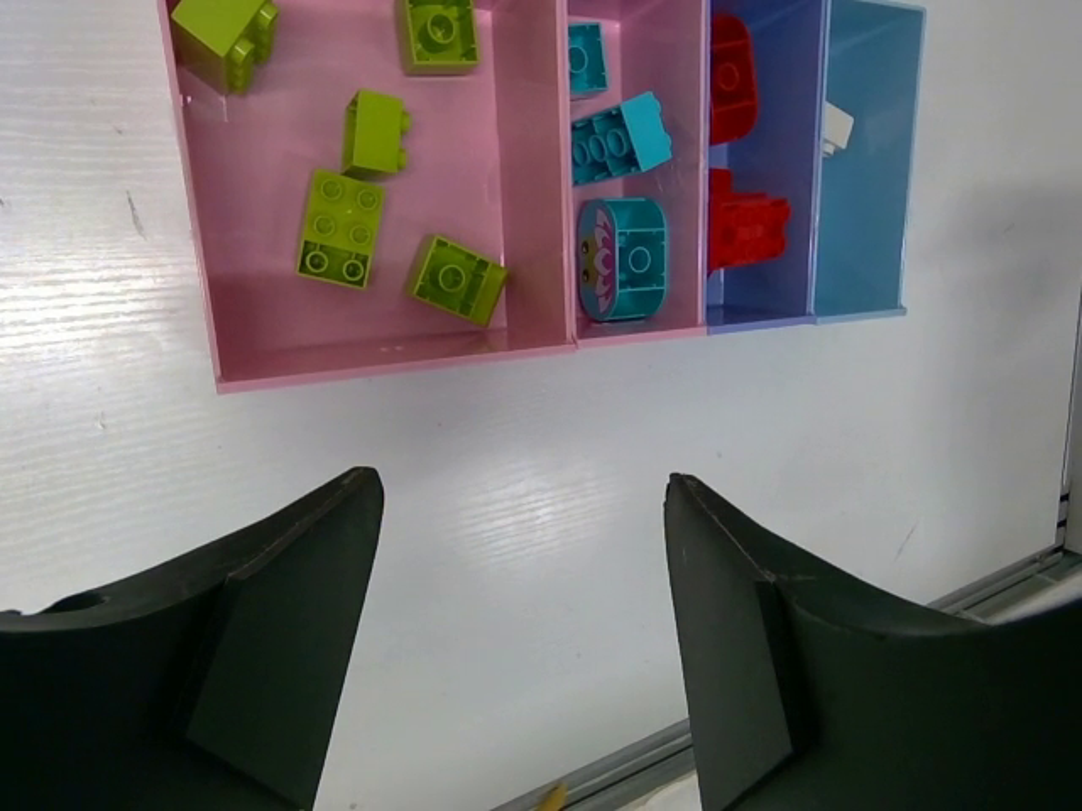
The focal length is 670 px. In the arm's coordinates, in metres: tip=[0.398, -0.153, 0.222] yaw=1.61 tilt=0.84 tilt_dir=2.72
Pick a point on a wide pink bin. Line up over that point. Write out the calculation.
Wide pink bin: pixel (271, 321)
Going straight down, the gripper lands at: (348, 385)
Offset right in the picture ≈ -0.035 m
Offset up in the picture ≈ 0.031 m
Picture right, in the arm's axes = (cos(yaw), sin(yaw)) = (cos(1.61), sin(1.61)) = (-0.039, 0.999)
Picture up, in the arm's axes = (-sin(yaw), cos(yaw)) = (-0.999, -0.039)
Move = offset right · picture right + offset up · picture up = -0.035 · (-0.039, 0.999) + 0.031 · (-0.999, -0.039) = (-0.030, -0.036) m
Target = tip + move = (0.398, -0.153) + (-0.030, -0.036) = (0.368, -0.189) m
Distance to move = √((-0.030)² + (-0.036)²) = 0.047 m
Already lined up (within 0.02 m)? 0.047 ≥ 0.02, so no
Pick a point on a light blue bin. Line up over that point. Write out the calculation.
Light blue bin: pixel (866, 220)
Going straight down, the gripper lands at: (348, 385)
Offset right in the picture ≈ 0.304 m
Offset up in the picture ≈ 0.093 m
Picture right, in the arm's axes = (cos(yaw), sin(yaw)) = (cos(1.61), sin(1.61)) = (-0.039, 0.999)
Picture up, in the arm's axes = (-sin(yaw), cos(yaw)) = (-0.999, -0.039)
Move = offset right · picture right + offset up · picture up = 0.304 · (-0.039, 0.999) + 0.093 · (-0.999, -0.039) = (-0.105, 0.300) m
Target = tip + move = (0.398, -0.153) + (-0.105, 0.300) = (0.293, 0.147) m
Distance to move = √((-0.105)² + 0.300²) = 0.318 m
Already lined up (within 0.02 m)? 0.318 ≥ 0.02, so no
